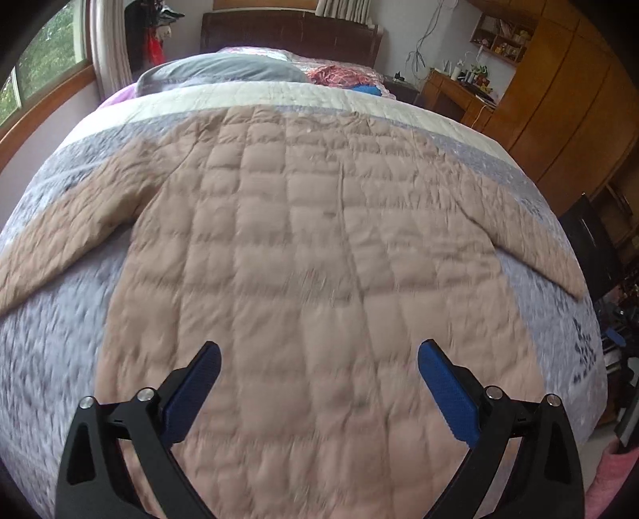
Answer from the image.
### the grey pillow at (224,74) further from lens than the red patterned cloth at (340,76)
no

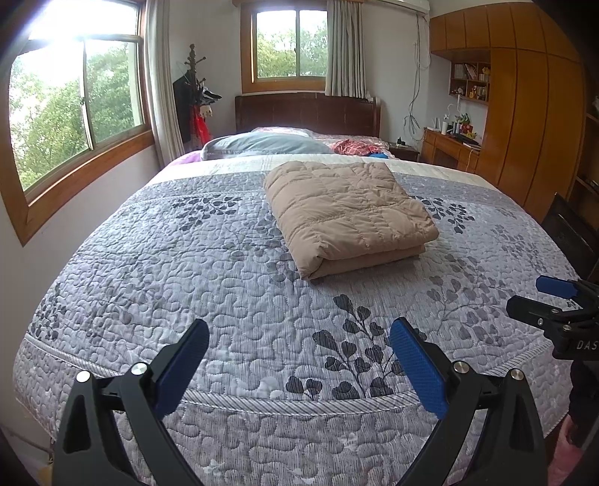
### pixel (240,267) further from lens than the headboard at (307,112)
no

